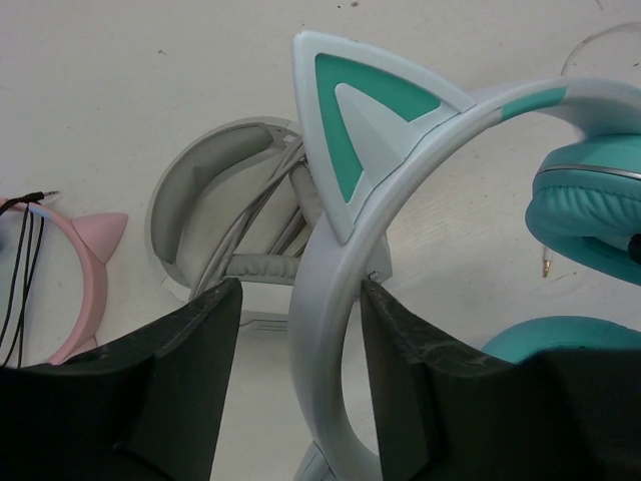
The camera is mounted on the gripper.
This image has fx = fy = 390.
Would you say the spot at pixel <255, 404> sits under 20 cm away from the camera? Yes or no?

No.

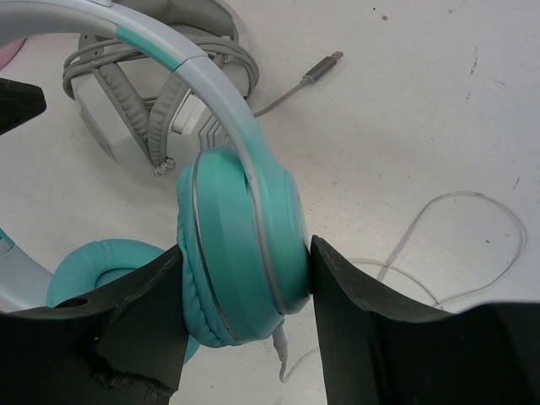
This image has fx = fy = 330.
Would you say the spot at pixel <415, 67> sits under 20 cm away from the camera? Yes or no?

No.

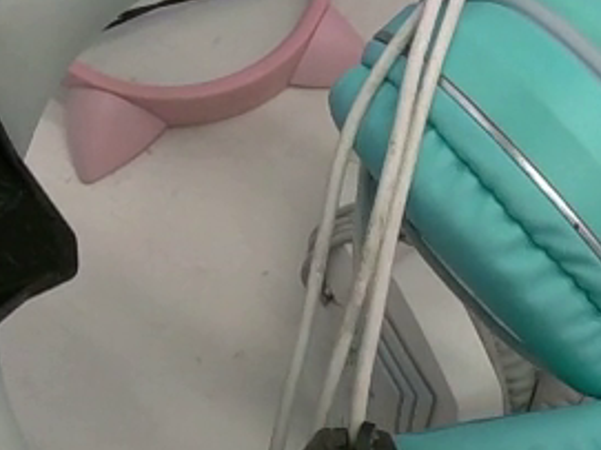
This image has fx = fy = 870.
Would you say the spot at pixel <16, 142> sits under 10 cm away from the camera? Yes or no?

No.

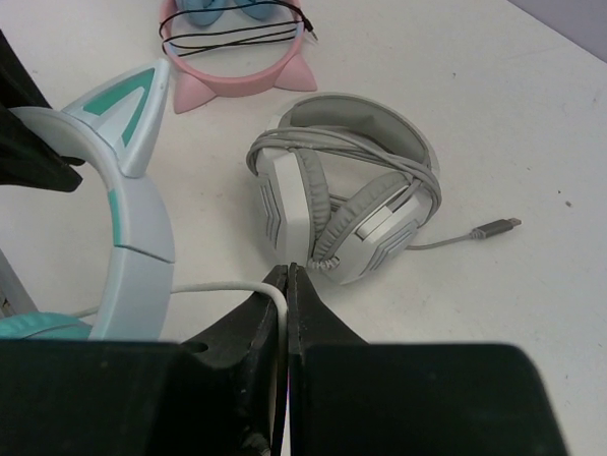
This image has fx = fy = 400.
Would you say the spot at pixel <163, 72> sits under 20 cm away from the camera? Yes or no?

Yes.

